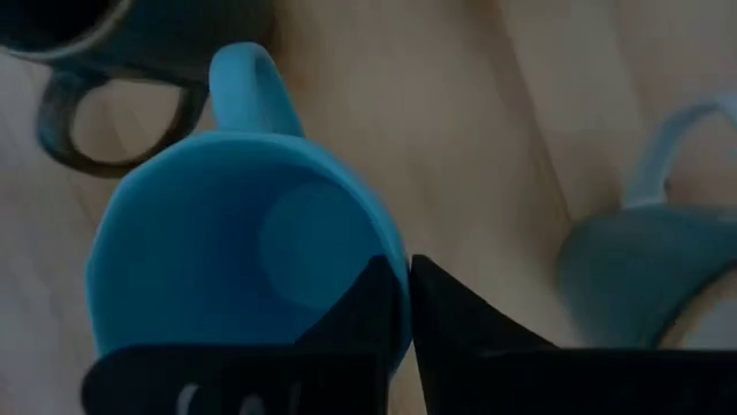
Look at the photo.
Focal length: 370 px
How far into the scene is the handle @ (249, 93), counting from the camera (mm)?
approximately 106 mm
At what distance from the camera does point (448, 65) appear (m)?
approximately 0.204 m
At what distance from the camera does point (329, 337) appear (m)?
approximately 0.061 m
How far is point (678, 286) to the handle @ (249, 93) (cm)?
approximately 12.5 cm
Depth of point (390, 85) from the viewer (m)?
approximately 0.212 m
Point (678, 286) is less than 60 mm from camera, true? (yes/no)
no
